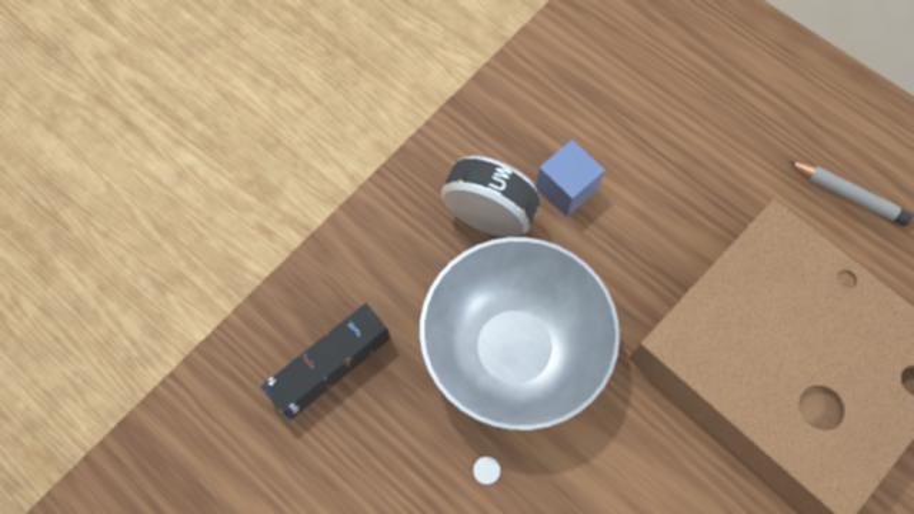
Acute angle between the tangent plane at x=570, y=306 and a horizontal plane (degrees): 48 degrees
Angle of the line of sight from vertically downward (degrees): 21 degrees
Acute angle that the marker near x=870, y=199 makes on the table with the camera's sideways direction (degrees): 31 degrees
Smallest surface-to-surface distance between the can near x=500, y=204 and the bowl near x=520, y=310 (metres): 0.016 meters
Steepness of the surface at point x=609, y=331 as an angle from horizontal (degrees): 70 degrees
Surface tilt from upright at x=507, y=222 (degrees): 0 degrees
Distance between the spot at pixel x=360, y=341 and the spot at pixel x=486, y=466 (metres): 0.149 meters
